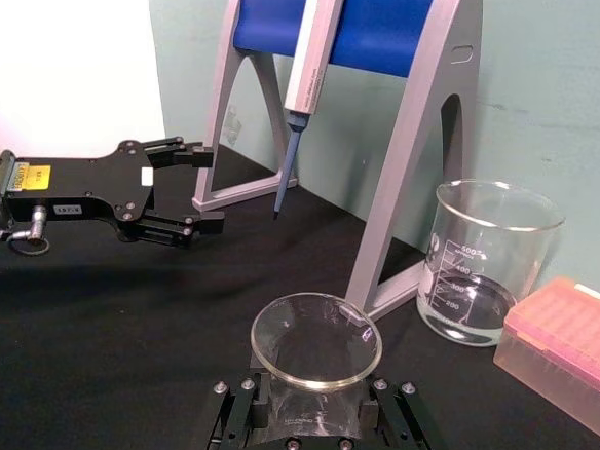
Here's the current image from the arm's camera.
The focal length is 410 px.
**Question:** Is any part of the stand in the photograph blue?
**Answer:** Yes, part of it is blue.

**Question:** How far apart are the flask at (315, 344) and the surface at (535, 264) in real space, point to point, in inches?
**Answer:** 8.9 inches

**Question:** I need the depth offset of the surface at (219, 84) relative to the surface at (535, 264), please. In inches, please.
**Answer:** 6.9 inches

**Question:** What depth would a depth sensor at the camera report for the flask at (315, 344), in inches?
**Answer:** 6.5 inches

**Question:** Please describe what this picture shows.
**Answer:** The picture shows a laboratory-style setup on a black surface, with a pipette hanging from a blue and grey stand, two glass beakers, a box with a pink lid, and two black robotic grippers.

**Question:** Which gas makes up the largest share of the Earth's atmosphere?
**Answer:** Nitrogen makes up the largest share of the Earth's atmosphere.

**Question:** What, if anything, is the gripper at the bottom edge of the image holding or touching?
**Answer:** The gripper is holding a clear glass beaker.

**Question:** What's the distance between the surface at (219, 84) and the surface at (28, 377), in inches?
**Answer:** 14.0 inches

